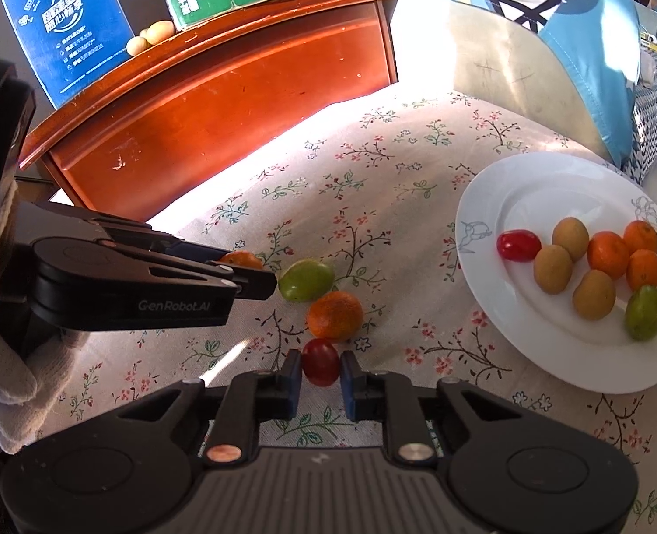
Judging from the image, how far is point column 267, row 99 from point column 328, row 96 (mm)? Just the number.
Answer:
83
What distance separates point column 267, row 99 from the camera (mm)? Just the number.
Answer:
341
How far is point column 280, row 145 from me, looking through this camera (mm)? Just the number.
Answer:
358
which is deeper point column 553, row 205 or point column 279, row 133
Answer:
point column 279, row 133
